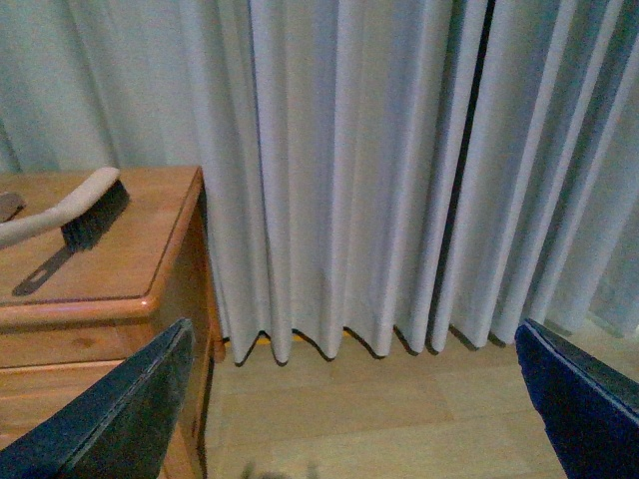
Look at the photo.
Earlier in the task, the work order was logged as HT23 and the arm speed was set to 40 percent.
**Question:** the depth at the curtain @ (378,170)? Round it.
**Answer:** Somewhere near 31 inches.

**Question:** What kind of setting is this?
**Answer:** An indoor room

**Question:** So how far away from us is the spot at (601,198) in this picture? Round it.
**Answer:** It's roughly 33 inches from the lens.

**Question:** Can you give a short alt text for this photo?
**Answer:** An open gripper faces a long pale curtain, with a brown wooden piece of furniture on the left.

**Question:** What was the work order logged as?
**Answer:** HT23

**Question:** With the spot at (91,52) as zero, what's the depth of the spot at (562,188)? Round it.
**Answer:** The gap is 7 inches.

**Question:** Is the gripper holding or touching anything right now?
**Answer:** No, the gripper is open and holds nothing.

